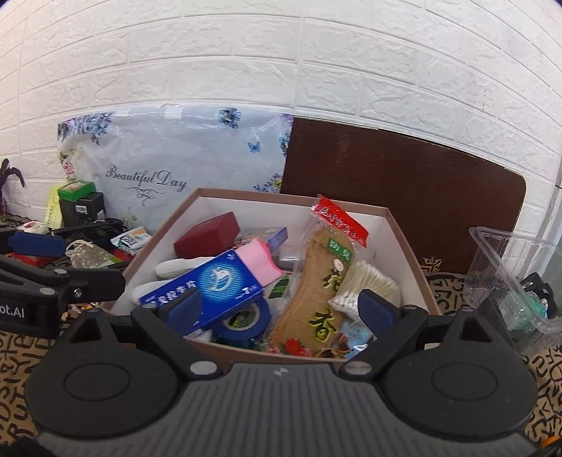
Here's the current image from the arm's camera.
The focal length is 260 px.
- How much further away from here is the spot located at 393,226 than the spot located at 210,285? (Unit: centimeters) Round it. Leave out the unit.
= 12
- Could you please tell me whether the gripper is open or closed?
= It is open.
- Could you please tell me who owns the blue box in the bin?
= I'm afraid the photo can't show who owns it.
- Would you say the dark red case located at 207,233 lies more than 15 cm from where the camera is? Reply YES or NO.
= YES
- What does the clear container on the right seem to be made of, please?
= Transparent plastic.
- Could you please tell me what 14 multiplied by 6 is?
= It is 84.
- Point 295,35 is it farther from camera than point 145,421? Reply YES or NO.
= YES
